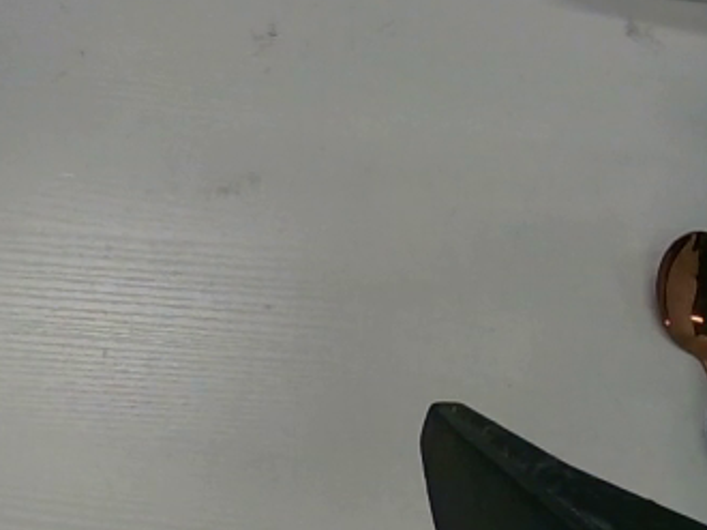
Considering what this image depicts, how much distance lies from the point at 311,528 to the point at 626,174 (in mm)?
230

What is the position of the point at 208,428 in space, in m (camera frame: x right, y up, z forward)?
(-0.061, -0.068, 0.345)

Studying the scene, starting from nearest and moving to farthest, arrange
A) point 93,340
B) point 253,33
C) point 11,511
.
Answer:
point 11,511
point 93,340
point 253,33

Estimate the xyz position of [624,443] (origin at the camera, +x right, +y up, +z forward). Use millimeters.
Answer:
(116, -78, 382)

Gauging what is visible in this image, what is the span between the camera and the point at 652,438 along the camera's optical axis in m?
0.385

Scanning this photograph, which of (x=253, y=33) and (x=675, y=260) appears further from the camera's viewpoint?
(x=253, y=33)

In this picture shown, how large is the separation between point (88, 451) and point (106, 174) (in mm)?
128

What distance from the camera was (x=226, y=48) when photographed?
16.35 inches

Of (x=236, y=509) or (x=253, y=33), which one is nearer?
(x=236, y=509)

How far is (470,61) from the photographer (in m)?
0.440

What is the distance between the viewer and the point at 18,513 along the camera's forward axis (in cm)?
31.6

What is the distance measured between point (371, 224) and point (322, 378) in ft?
0.255

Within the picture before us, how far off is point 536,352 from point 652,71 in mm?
168

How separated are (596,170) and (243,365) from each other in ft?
0.651

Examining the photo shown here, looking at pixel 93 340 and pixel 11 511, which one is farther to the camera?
pixel 93 340

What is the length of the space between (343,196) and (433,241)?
0.046 meters

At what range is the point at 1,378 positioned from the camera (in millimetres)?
334

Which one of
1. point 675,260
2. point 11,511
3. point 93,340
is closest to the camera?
point 11,511

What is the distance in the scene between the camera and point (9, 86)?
0.384m

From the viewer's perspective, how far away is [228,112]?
402mm

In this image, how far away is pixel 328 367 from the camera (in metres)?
0.366

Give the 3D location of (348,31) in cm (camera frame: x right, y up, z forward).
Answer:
(-0.4, 11.7, 43.3)

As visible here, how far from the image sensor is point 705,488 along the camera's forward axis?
15.03 inches
